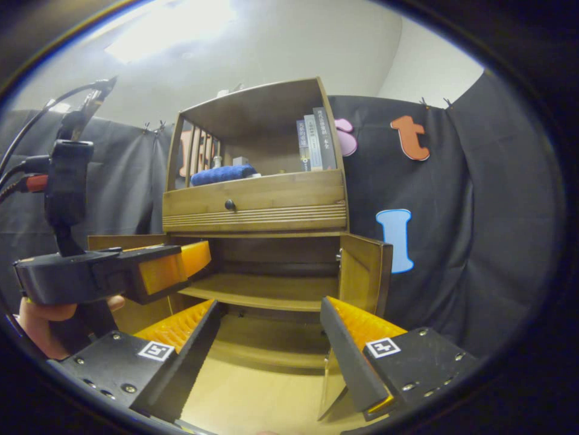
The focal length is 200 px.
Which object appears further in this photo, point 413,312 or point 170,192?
point 413,312

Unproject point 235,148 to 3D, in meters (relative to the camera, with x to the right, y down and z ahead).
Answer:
(-0.258, -0.386, 0.876)

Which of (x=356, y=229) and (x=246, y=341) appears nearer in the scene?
(x=246, y=341)

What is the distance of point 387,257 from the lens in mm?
148

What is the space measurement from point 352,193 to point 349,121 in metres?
0.423

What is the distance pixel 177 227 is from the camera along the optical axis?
19.47 inches

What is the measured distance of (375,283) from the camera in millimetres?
155

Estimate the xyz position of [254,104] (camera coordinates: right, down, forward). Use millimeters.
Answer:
(-121, -499, 630)

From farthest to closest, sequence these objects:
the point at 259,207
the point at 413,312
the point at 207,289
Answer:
the point at 413,312
the point at 207,289
the point at 259,207

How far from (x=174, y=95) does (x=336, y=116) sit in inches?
49.14

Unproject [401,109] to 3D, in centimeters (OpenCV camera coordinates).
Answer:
(62.9, -66.0, 77.1)

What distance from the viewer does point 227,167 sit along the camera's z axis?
0.536 m

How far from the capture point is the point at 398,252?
73.7 cm

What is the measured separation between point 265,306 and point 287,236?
220 millimetres

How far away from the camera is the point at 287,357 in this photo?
20.12 inches

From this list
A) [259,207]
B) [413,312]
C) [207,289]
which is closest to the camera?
[259,207]

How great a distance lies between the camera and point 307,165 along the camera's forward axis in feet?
1.924

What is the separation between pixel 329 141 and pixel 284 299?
1.752 feet

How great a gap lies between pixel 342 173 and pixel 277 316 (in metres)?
0.772

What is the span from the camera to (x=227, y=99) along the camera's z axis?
1.904 ft

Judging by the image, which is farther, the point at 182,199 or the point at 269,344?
the point at 269,344

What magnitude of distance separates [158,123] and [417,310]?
2.119 m

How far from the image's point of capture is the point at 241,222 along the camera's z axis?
0.457 m
